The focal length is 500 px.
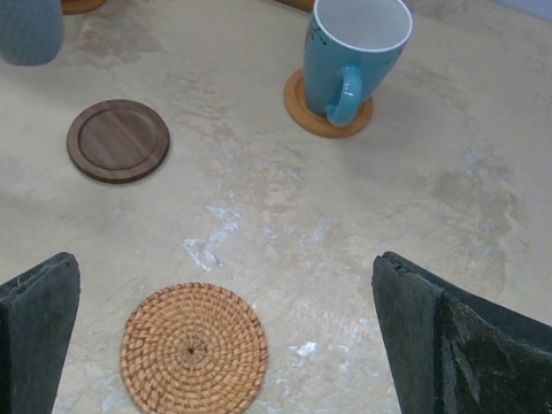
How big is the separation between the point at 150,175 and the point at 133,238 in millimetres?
62

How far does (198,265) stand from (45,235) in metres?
0.125

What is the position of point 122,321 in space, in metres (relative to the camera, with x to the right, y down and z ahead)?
(-0.115, 0.086, 0.364)

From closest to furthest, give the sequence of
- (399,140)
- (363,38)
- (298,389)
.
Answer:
(298,389) < (363,38) < (399,140)

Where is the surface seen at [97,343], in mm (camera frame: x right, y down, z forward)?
(-131, 100, 353)

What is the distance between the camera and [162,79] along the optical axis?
483mm

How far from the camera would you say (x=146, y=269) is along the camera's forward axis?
1.270 feet

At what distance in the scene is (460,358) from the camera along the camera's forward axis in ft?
0.318

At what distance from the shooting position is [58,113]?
443 millimetres

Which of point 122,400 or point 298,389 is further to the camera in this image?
point 298,389

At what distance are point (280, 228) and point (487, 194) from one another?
20.3 cm

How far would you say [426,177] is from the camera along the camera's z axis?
1.578ft

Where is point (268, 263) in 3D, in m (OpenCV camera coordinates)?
(-0.007, 0.046, 0.409)

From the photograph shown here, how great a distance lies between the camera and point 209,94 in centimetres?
48.4

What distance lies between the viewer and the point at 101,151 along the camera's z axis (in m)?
0.425

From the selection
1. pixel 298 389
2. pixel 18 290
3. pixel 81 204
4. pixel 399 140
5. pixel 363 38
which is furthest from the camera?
pixel 399 140

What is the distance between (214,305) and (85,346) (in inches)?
3.89

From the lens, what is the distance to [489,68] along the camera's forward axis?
0.573 m

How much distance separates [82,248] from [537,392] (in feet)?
1.200

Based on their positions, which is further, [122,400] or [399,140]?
[399,140]

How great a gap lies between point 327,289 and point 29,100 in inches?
12.51

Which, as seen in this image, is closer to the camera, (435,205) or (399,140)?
(435,205)

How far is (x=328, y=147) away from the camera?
478 millimetres
